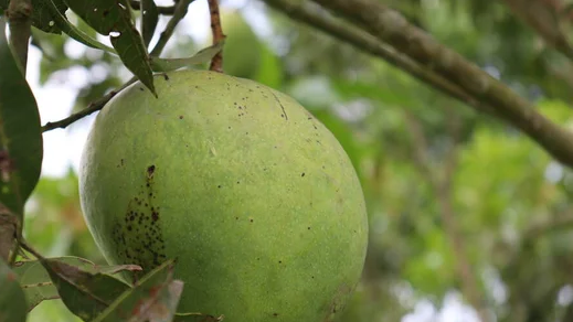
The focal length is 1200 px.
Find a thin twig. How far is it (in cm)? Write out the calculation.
Pixel: (87, 108)
Edges: (42, 130), (137, 78)
Apparent size = √((137 - 42)² + (130 - 78)²) = 108 px
Physical size ≈ 4.7 cm
Depth = focal length · physical size / apparent size = 1200 · 4.7 / 108 = 52.2 cm
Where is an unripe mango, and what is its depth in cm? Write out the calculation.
Pixel: (230, 207)
Edges: (119, 95), (336, 315)
Apparent size = √((336 - 119)² + (315 - 95)²) = 309 px
Physical size ≈ 12.8 cm
Depth = focal length · physical size / apparent size = 1200 · 12.8 / 309 = 49.7 cm
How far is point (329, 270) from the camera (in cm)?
50.4
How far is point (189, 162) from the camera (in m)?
0.487
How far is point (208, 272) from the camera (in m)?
0.486
